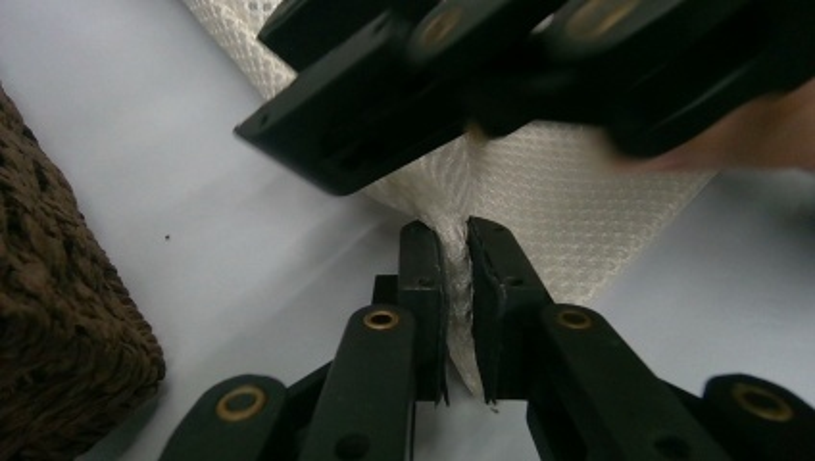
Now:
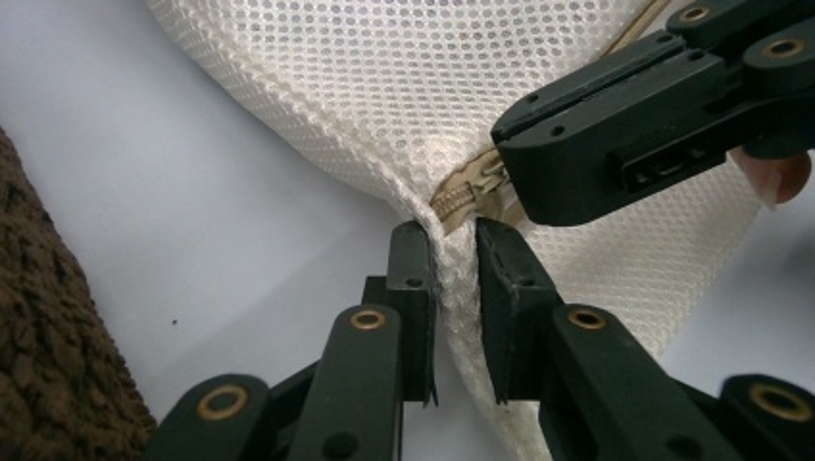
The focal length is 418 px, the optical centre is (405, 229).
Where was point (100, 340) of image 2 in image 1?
[85, 241]
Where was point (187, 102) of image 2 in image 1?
[172, 25]
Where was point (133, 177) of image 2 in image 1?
[120, 99]
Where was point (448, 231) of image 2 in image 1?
moved
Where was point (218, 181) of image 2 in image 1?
[207, 101]
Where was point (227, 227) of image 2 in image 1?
[218, 145]
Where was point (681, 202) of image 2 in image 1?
hidden
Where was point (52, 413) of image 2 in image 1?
[26, 285]
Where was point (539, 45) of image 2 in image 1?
out of view
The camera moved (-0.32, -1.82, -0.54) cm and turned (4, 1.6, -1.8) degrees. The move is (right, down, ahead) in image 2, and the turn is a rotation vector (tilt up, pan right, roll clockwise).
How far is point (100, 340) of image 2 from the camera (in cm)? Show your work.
Match in image 1: (85, 241)
Lens distortion: small
Without the rotation = (85, 241) rotated by (-4, -1.6, 1.8) degrees = (64, 260)
Shift in y = 260 − 340 = -80 px
Pixels from centre = 260 − 229 = 31 px
Depth = (focal length × move down − pixels from centre × move ahead) / shift = (418 × (-1.82) − 31 × (-0.54)) / (-80) = (-760.76 − (-16.74)) / (-80) = -744.02 / (-80) = 9.3 cm
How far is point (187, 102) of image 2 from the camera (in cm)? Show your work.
Match in image 1: (172, 25)
Lens distortion: small
Without the rotation = (172, 25) rotated by (-4, -1.6, 1.8) degrees = (170, 50)
Shift in y = 50 − 102 = -52 px
Pixels from centre = 50 − 229 = -179 px
Depth = (focal length × move down − pixels from centre × move ahead) / shift = (418 × (-1.82) − (-179) × (-0.54)) / (-52) = (-760.76 − 96.66) / (-52) = -857.42 / (-52) = 16.5 cm
